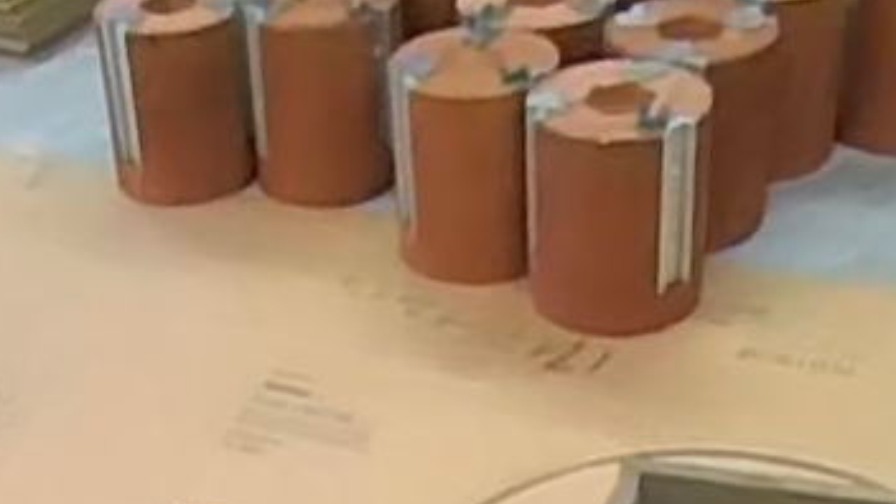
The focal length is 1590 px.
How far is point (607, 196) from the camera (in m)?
0.679
